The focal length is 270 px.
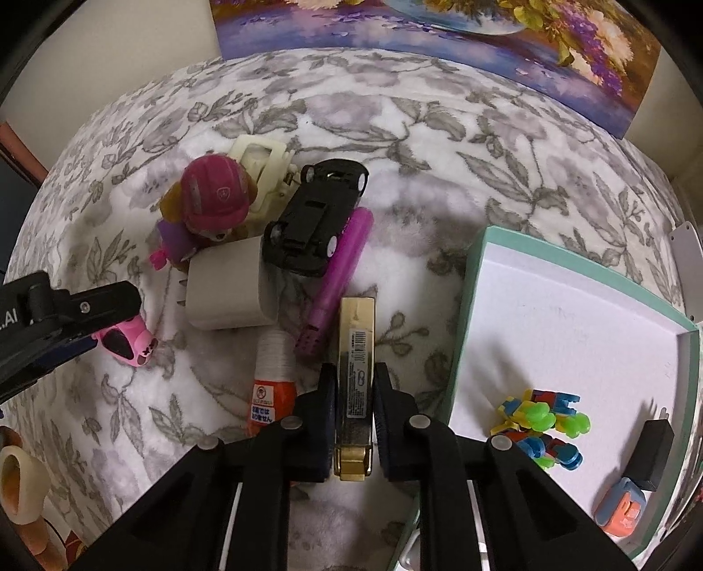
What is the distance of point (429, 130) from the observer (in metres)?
0.165

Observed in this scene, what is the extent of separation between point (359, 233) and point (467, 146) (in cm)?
12.0

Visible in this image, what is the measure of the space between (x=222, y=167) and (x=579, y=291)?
0.688ft

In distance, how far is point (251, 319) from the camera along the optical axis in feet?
0.388

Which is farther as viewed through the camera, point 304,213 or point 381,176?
point 381,176

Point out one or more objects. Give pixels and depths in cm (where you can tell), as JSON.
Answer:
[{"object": "black block", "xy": [650, 456]}, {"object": "orange glue bottle", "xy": [270, 387], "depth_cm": 10.9}, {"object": "white charger", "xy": [228, 285], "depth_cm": 11.4}, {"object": "upturned black toy car", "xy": [317, 219], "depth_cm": 12.0}, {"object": "barcode label", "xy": [356, 334], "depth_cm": 11.1}, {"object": "purple tube", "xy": [338, 272], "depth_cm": 12.0}]

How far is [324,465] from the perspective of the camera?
0.214 ft

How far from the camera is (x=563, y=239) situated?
13.8 centimetres

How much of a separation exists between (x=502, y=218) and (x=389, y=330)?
0.322ft

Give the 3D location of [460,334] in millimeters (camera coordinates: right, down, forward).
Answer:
(49, 14, 114)

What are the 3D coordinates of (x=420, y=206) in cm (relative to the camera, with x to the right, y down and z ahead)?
(4.0, -5.5, 14.6)

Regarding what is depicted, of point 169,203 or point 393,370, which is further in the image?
point 393,370

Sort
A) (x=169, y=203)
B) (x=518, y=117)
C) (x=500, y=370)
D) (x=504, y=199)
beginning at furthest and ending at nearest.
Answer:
1. (x=518, y=117)
2. (x=504, y=199)
3. (x=500, y=370)
4. (x=169, y=203)

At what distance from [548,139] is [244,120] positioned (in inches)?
10.51

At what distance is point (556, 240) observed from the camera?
13.7cm

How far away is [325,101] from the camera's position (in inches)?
6.45

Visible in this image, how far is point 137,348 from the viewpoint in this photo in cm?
11.0

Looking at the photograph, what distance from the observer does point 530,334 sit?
0.123 meters
